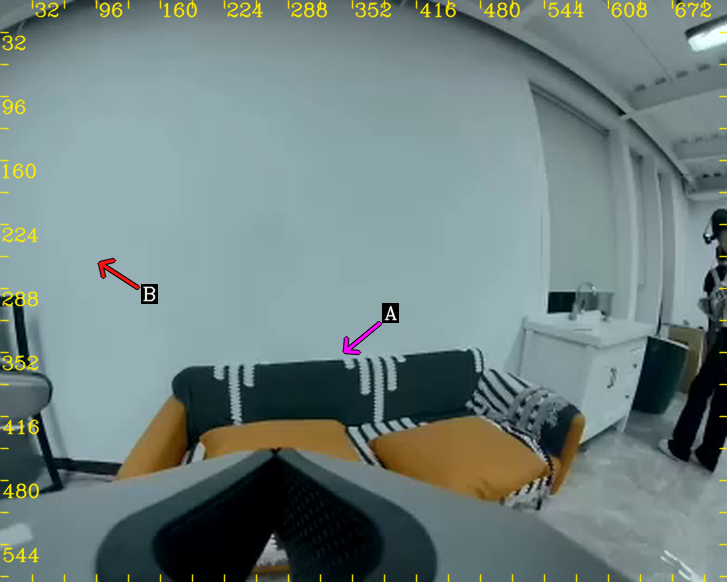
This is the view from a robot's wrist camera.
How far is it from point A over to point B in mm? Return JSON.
{"answer_mm": 1203}

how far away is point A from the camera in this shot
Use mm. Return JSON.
{"answer_mm": 1301}

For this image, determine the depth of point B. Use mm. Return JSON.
{"answer_mm": 870}

